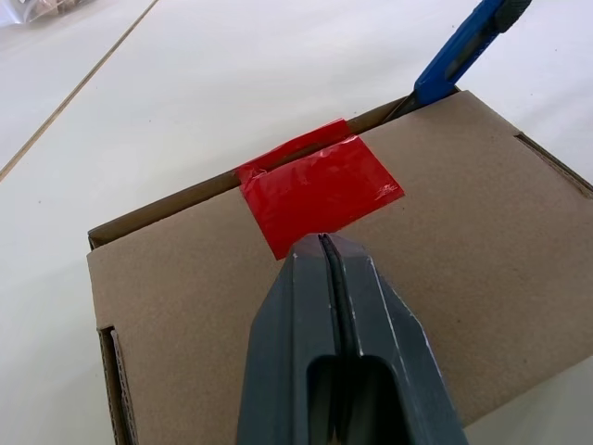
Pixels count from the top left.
The red tape @ column 321, row 190 to the surface at column 546, row 239, how far? I need it in cm. Just the number. -> 6.8
The surface at column 143, row 312 to the surface at column 410, row 152, how far? I need it in cm. Just the number. -> 9.9
The surface at column 445, row 186 to the surface at column 328, row 141, how far? I need it in cm. Just the number. -> 4.4
The surface at column 124, row 288 to the surface at column 273, row 256, how far? I need it in cm. Just the number. -> 4.5
